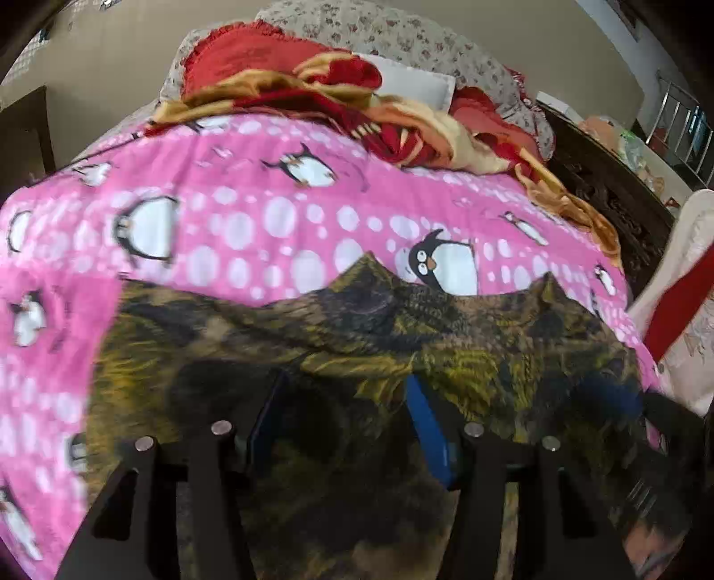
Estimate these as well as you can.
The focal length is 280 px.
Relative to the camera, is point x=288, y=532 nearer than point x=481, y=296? yes
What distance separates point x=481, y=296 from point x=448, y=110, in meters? 0.702 m
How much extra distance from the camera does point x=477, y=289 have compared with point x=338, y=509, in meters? 0.070 m
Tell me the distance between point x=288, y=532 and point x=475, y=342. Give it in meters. 0.130 m
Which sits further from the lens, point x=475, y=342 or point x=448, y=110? point x=448, y=110
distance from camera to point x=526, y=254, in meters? 0.170 m
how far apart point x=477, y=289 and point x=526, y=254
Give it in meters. 0.060 m
